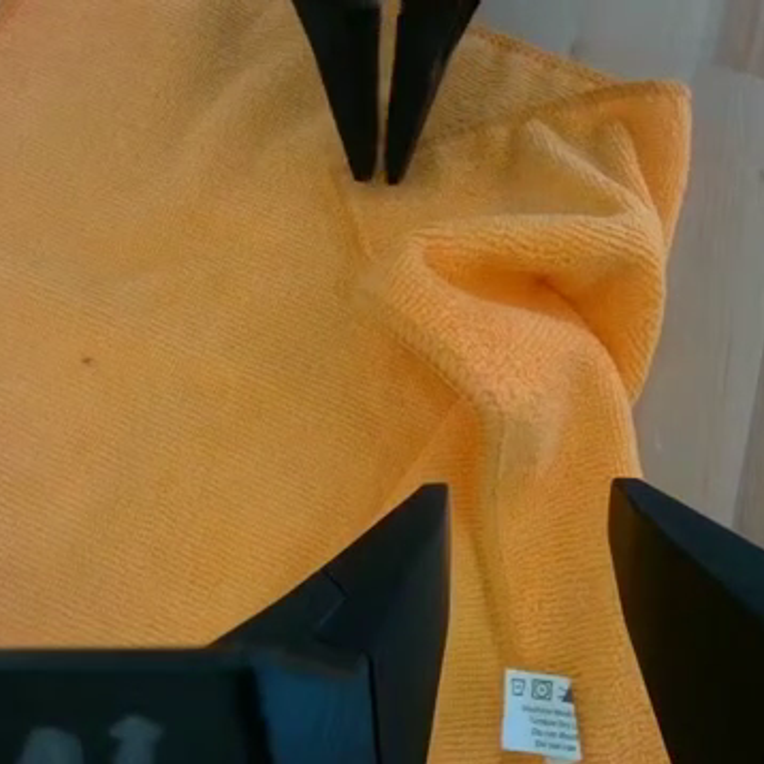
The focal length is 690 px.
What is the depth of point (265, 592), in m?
0.206
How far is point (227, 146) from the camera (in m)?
0.245
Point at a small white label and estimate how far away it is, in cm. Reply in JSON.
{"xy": [538, 715], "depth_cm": 19.4}
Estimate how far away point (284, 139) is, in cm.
24.6
